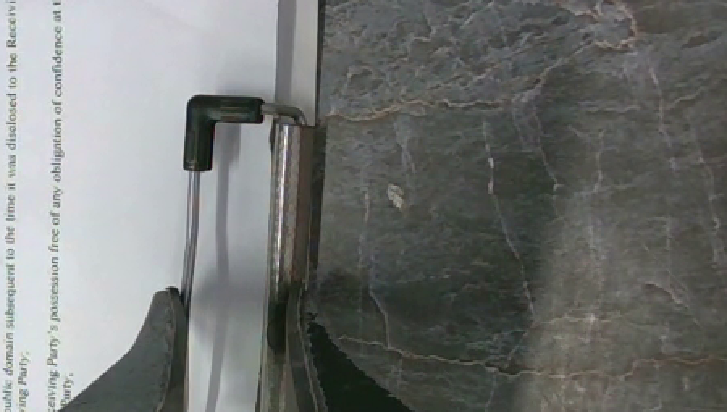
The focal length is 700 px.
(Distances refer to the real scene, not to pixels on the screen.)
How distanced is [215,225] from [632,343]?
0.089 meters

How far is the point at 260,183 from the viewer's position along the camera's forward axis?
0.154 m

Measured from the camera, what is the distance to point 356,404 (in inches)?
3.36

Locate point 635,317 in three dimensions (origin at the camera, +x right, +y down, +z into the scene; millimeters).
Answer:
(52, 22, 146)

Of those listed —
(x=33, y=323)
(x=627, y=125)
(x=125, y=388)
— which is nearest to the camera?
(x=125, y=388)

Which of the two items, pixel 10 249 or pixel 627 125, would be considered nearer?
pixel 627 125

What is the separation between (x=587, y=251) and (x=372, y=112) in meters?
0.052

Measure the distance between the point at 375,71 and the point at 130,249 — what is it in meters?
0.071

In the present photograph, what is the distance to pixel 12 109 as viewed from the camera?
166 millimetres

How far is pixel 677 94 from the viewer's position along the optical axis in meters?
0.143

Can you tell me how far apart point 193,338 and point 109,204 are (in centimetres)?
6.7

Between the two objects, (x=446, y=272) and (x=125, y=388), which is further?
(x=446, y=272)

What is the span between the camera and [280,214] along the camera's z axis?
154 mm

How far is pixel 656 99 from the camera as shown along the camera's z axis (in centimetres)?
14.4

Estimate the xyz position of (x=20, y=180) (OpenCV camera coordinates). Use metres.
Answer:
(-0.087, -0.007, 0.167)

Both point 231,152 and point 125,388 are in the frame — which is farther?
point 231,152

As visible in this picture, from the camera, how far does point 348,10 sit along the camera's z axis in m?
0.153

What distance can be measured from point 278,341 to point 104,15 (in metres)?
0.087

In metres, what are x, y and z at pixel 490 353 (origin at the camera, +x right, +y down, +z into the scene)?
(0.026, 0.031, 0.150)

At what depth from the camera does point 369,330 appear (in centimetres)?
15.4

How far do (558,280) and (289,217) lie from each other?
0.057 m

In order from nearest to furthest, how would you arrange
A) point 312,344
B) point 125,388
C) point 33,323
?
point 125,388 < point 312,344 < point 33,323

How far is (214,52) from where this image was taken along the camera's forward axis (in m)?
0.156
